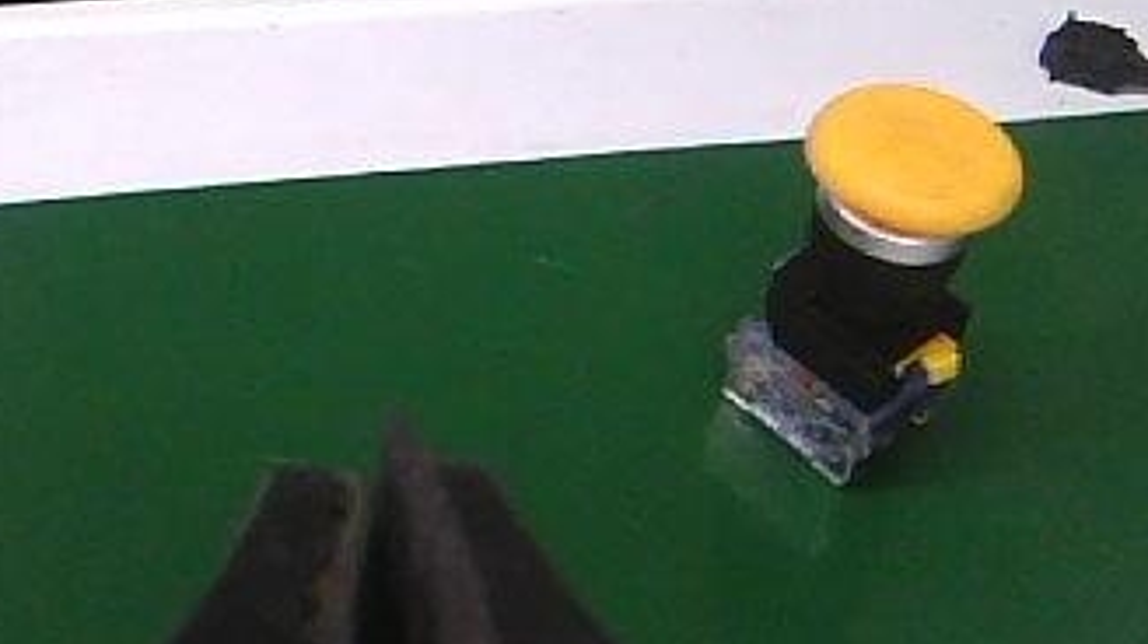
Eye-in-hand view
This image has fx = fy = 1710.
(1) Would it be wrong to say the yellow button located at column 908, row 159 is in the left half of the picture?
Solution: yes
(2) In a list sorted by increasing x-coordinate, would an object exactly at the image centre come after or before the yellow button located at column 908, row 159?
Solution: before
